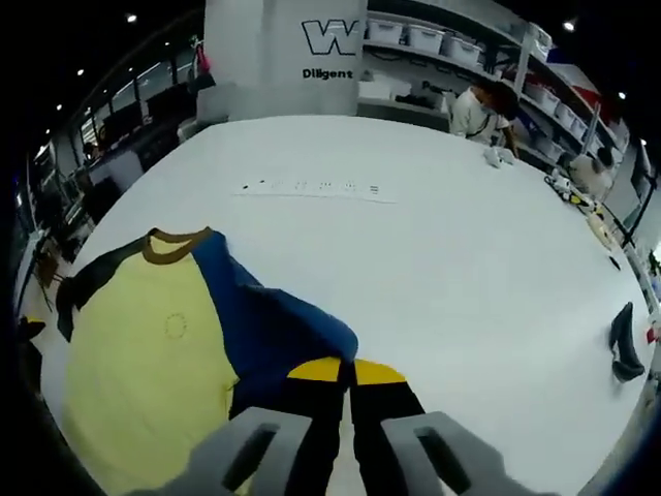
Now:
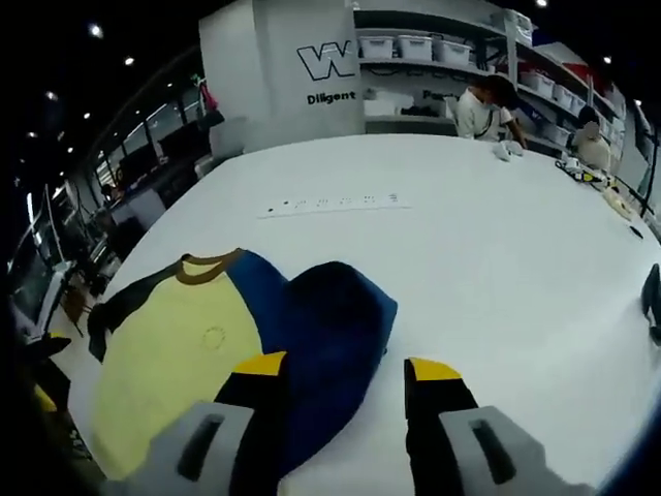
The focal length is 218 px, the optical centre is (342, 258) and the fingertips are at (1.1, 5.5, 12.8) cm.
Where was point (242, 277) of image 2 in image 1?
[207, 261]
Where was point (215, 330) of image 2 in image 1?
[177, 317]
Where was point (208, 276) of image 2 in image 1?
[174, 256]
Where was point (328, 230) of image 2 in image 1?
[304, 216]
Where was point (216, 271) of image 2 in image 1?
[183, 251]
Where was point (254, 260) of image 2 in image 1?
[221, 244]
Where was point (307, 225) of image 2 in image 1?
[282, 208]
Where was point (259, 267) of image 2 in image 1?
[225, 252]
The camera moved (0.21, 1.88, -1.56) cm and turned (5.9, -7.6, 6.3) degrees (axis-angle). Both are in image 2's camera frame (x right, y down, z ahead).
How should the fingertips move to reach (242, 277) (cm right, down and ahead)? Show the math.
Same point in image 1: (207, 261)
Lens distortion: significant, but it mostly cancels in the depth
Without the rotation = (207, 261) rotated by (-5.9, 7.6, -6.3) degrees = (245, 295)
Parallax in y = 295 − 277 = 18 px
Pixels from centre = 295 − 258 = 37 px
Depth = (focal length × move down − pixels from centre × move ahead) / parallax = (218 × 1.88 − 37 × (-1.56)) / 18 = (409.84 − (-57.72)) / 18 = 467.56 / 18 = 26.0 cm
Right of the camera ≈ -13.0 cm
Down from the camera ≈ 2.4 cm
From the fingertips = (right, down, depth) − fingertips = (-13.0, 2.4, 26.0) − (1.1, 5.5, 12.8) = (-14.1, -3.1, 13.2) cm
If I closed now, would that point be between the fingertips? no
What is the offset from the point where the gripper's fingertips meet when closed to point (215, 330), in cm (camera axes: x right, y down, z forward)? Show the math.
Same point in image 1: (177, 317)
Lens distortion: too large to triangulate
Depth by eye ≈ 20.6 cm
Right of the camera ≈ -14.4 cm
Down from the camera ≈ 8.1 cm
From the fingertips = (right, down, depth) − fingertips = (-14.4, 8.1, 20.6) − (1.1, 5.5, 12.8) = (-15.5, 2.6, 7.8) cm
If I closed now, would that point be between the fingertips? no
